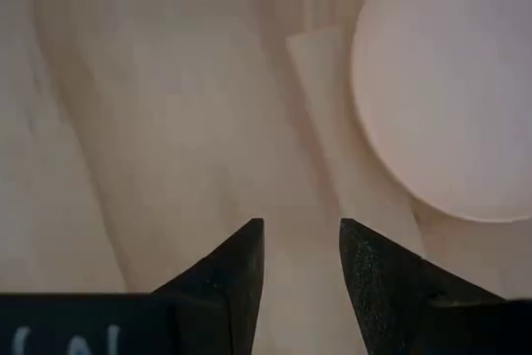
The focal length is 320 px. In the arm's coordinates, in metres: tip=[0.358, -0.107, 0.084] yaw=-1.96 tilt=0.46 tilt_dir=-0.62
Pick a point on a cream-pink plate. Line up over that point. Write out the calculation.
Cream-pink plate: at (473, 99)
Going straight down, the gripper lands at: (280, 226)
Offset right in the picture ~ 0.134 m
Offset up in the picture ~ 0.085 m
Picture right, in the arm's axes = (cos(yaw), sin(yaw)) = (cos(-1.96), sin(-1.96)) = (-0.379, -0.925)
Picture up, in the arm's axes = (-sin(yaw), cos(yaw)) = (0.925, -0.379)
Move = offset right * picture right + offset up * picture up = 0.134 * (-0.379, -0.925) + 0.085 * (0.925, -0.379) = (0.028, -0.156) m
Target = tip + move = (0.358, -0.107) + (0.028, -0.156) = (0.386, -0.263) m
Length of the move = sqrt(0.028**2 + (-0.156)**2) = 0.158 m
Lined up to begin with (within 0.02 m)? 0.158 >= 0.02, so no
